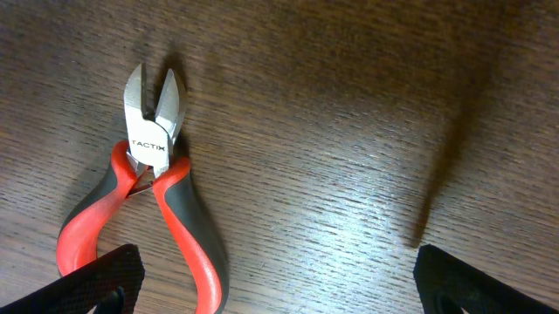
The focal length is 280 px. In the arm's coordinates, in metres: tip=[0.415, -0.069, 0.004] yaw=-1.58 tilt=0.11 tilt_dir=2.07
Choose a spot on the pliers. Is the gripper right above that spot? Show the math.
Pliers: pixel (141, 153)
Where the gripper would land: (280, 232)
Offset right in the picture: about -0.040 m
Offset up in the picture: about 0.037 m
Picture right, in the arm's axes = (cos(yaw), sin(yaw)) = (cos(-1.58), sin(-1.58)) = (-0.009, -1.000)
Picture up, in the arm's axes = (-sin(yaw), cos(yaw)) = (1.000, -0.009)
Move = offset right * picture right + offset up * picture up = -0.040 * (-0.009, -1.000) + 0.037 * (1.000, -0.009) = (0.037, 0.040) m
Goal = tip + move = (0.415, -0.069) + (0.037, 0.040) = (0.452, -0.029) m
Length of the move = sqrt(0.037^2 + 0.040^2) = 0.054 m
Lined up (within 0.02 m)? 0.054 >= 0.02, so no
